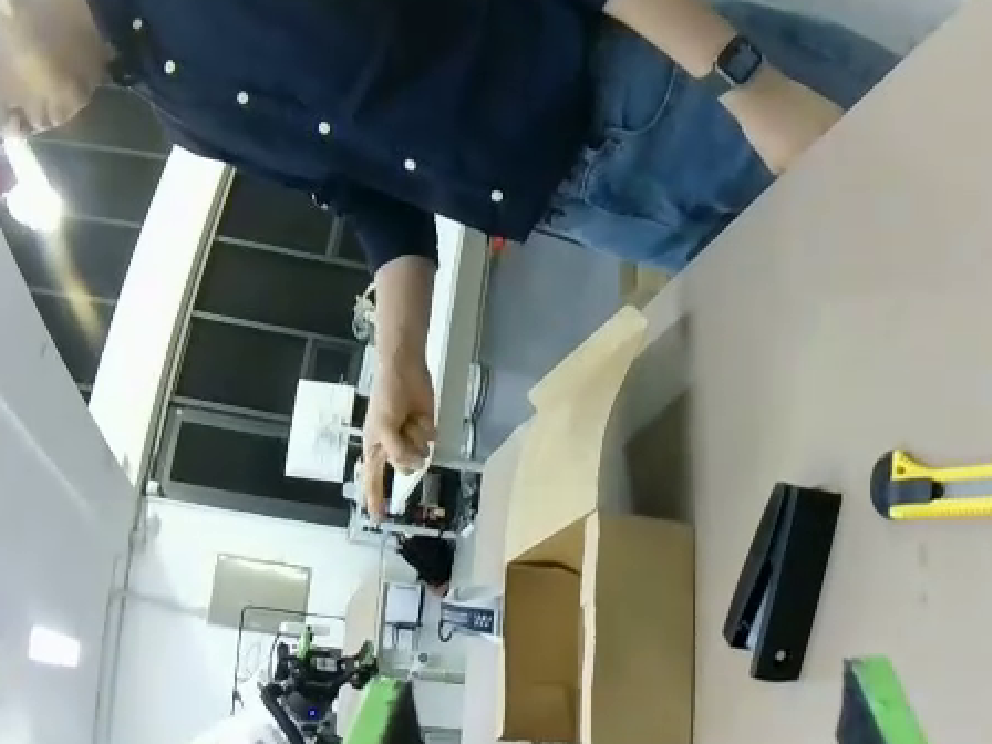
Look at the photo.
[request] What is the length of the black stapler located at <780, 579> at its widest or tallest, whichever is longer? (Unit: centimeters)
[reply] 12.0
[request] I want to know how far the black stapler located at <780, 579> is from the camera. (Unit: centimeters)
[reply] 46.1
